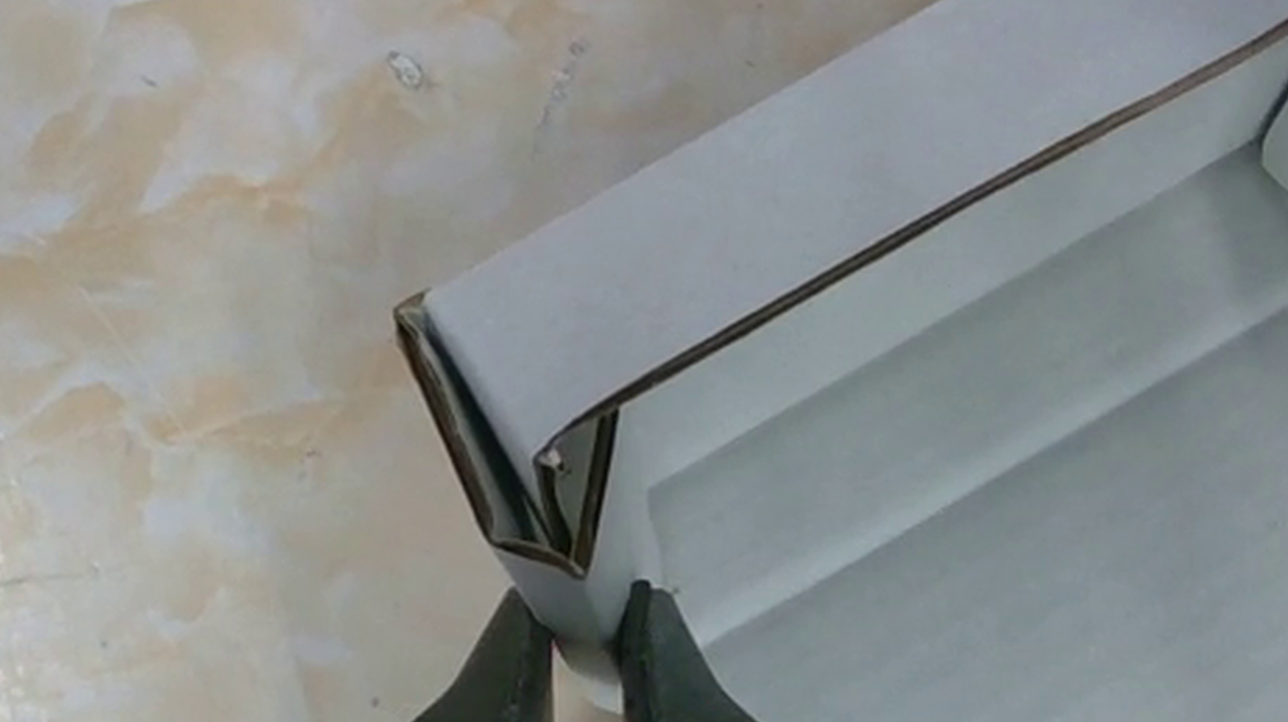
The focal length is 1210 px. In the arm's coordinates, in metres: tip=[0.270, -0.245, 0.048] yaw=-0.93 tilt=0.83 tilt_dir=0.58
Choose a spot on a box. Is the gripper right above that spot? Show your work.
Box: at (1191, 556)
Going straight down, the gripper lands at: (591, 621)
Error right in the picture ≈ 0.092 m
Error up in the picture ≈ 0.004 m
Picture right, in the arm's axes = (cos(yaw), sin(yaw)) = (cos(-0.93), sin(-0.93)) = (0.598, -0.802)
Picture up, in the arm's axes = (-sin(yaw), cos(yaw)) = (0.802, 0.598)
Move = error right × picture right + error up × picture up = 0.092 × (0.598, -0.802) + 0.004 × (0.802, 0.598) = (0.058, -0.071) m
Target = tip + move = (0.270, -0.245) + (0.058, -0.071) = (0.328, -0.316) m
Distance to move = √(0.058² + (-0.071)²) = 0.092 m
Lined up (within 0.02 m)? 0.092 ≥ 0.02, so no
